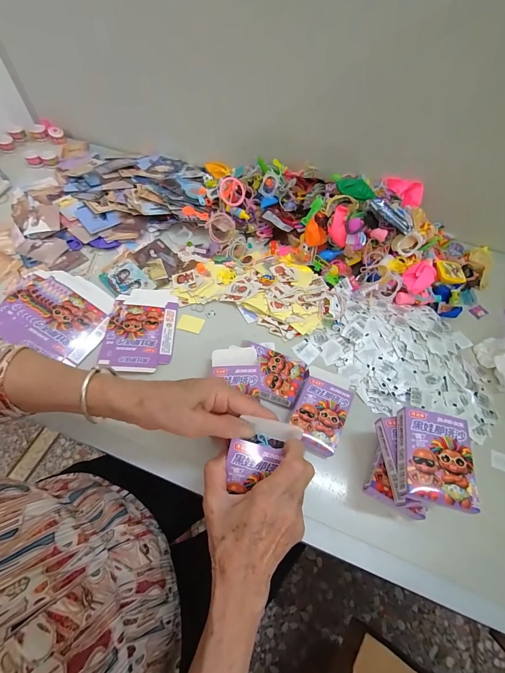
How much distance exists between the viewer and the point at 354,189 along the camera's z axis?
524 millimetres

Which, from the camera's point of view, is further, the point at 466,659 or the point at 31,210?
the point at 466,659

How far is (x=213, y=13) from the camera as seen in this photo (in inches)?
18.20

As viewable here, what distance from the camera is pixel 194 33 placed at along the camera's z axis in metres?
0.49

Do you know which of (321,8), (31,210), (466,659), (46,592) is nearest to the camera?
(46,592)

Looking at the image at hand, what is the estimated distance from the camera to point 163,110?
0.65 metres

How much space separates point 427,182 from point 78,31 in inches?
26.26

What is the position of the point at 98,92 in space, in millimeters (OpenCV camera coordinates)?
(-298, -467, 600)

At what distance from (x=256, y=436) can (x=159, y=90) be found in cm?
68.8

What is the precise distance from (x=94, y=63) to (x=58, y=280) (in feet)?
1.29

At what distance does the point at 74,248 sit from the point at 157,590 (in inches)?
21.94

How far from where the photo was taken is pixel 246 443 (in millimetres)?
268

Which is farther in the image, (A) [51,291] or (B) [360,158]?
(B) [360,158]

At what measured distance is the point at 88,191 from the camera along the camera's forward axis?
0.61 metres

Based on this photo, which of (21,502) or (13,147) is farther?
(13,147)

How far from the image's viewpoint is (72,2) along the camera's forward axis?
431 mm

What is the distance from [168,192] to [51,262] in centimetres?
25.8

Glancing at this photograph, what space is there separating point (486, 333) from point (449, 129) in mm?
379

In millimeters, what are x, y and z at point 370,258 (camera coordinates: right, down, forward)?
(209, -134, 518)

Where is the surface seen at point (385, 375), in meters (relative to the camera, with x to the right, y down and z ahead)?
(0.190, 0.059, 0.403)

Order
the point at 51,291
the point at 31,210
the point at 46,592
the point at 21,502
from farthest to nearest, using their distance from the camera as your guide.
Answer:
1. the point at 31,210
2. the point at 51,291
3. the point at 21,502
4. the point at 46,592

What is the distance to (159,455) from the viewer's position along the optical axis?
349 millimetres

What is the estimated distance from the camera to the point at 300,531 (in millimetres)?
242
